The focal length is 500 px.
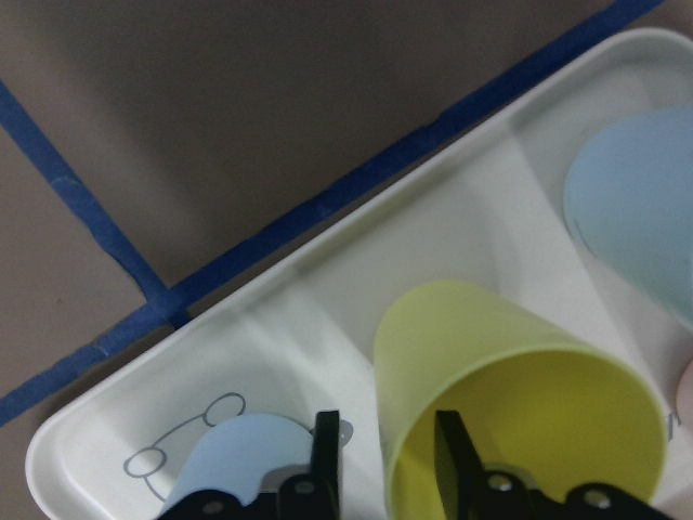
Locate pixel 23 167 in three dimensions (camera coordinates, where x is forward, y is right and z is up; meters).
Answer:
(0.175, -0.114, 0.033)

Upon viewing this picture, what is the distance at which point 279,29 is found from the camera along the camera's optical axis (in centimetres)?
17.3

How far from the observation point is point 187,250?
19.0cm

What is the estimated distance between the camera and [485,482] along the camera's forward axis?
4.47 inches

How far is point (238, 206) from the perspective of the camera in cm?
18.8

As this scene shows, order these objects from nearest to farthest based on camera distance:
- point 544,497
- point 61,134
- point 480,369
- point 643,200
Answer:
point 544,497, point 643,200, point 61,134, point 480,369

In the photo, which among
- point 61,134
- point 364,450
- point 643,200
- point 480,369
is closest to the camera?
point 643,200

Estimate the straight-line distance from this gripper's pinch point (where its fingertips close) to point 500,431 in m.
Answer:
0.050

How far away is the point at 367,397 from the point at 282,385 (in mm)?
37

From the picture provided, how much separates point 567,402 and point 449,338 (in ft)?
0.170

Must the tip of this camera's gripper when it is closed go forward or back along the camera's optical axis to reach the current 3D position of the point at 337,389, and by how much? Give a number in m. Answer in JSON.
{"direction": "forward", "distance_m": 0.050}

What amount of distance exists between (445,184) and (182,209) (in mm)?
99

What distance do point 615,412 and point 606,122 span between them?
4.31 inches

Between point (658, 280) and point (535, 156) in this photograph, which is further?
point (535, 156)

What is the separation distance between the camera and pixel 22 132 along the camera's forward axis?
172 mm

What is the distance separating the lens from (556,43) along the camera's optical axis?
18.4cm

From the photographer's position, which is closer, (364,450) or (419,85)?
(419,85)

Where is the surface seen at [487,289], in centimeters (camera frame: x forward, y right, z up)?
(19.3, 5.3, -1.1)

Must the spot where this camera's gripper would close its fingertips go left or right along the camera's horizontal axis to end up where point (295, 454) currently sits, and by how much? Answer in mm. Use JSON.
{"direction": "left", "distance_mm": 32}

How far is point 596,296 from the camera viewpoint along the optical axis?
0.693 ft

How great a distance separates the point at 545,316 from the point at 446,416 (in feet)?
0.272

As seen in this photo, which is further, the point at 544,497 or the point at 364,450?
the point at 364,450

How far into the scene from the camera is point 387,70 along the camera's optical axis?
0.591 feet

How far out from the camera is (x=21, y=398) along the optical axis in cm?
19.8

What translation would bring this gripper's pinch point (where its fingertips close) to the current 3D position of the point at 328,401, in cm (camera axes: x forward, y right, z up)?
(5.2, -2.1, -0.1)

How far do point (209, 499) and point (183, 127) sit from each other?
4.93 inches

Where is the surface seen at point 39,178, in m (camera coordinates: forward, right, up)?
(0.177, -0.109, 0.030)
